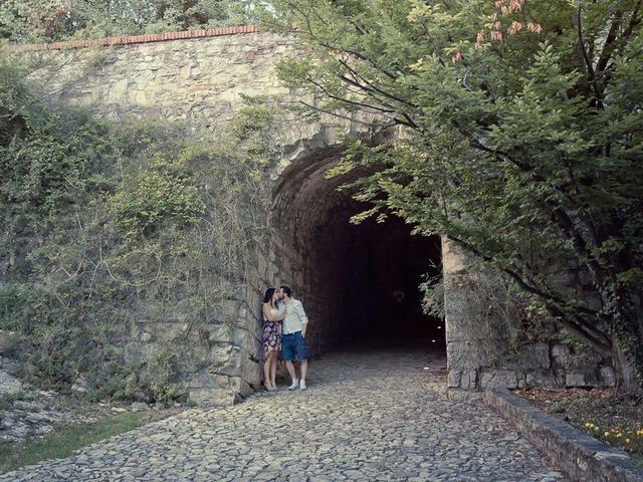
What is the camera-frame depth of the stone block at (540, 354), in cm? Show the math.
Edge pixels: (542, 343), (542, 368)
Real span across the view: about 26.4 cm
Span in pixels = 368 - 343 = 25 px
Focal length: about 600 px
Distance from the camera = focal length * real span / span in pixels = 600 * 26.4 / 25 = 633.6 cm
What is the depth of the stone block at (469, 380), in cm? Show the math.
Edge pixels: (469, 370), (469, 389)
Real span across the view: about 20.4 cm
Span in pixels = 389 - 370 = 19 px
Distance from the camera = focal length * real span / span in pixels = 600 * 20.4 / 19 = 644.2 cm
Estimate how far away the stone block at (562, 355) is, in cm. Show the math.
Edge pixels: (560, 344), (560, 367)
Real span across the view: about 24.4 cm
Span in pixels = 367 - 344 = 23 px
Distance from the camera = focal length * real span / span in pixels = 600 * 24.4 / 23 = 636.5 cm
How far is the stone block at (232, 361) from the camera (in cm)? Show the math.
Edge pixels: (232, 346), (232, 376)
Real span across the view: about 32.1 cm
Span in pixels = 376 - 346 = 30 px
Distance from the camera = focal length * real span / span in pixels = 600 * 32.1 / 30 = 642.0 cm
